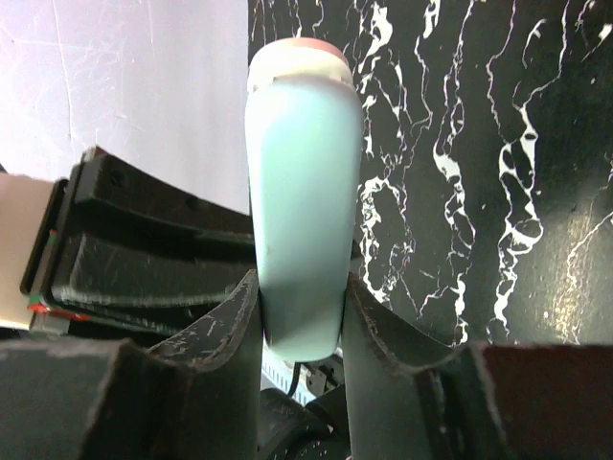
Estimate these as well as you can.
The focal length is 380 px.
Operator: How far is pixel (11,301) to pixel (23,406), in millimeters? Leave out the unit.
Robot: 128
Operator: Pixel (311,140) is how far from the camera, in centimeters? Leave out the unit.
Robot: 8.7
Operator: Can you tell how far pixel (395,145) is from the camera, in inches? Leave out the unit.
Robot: 13.3
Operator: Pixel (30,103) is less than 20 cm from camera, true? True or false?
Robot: False
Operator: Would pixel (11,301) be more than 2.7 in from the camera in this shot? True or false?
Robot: True
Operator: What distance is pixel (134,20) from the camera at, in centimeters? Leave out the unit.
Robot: 45.1
